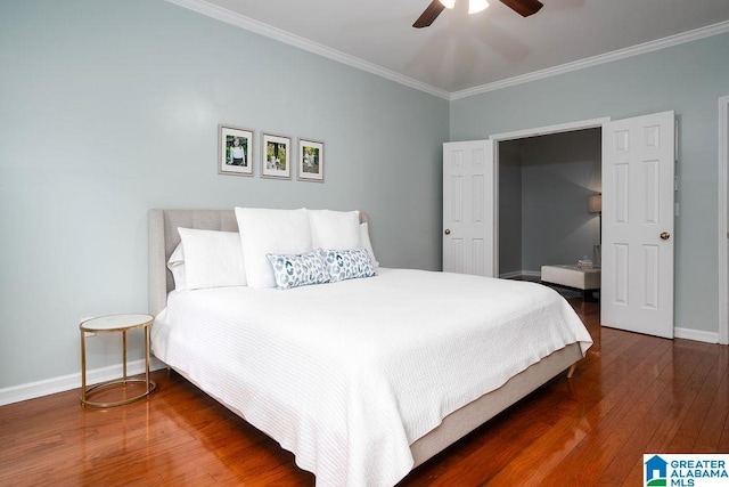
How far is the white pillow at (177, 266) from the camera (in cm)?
281.4
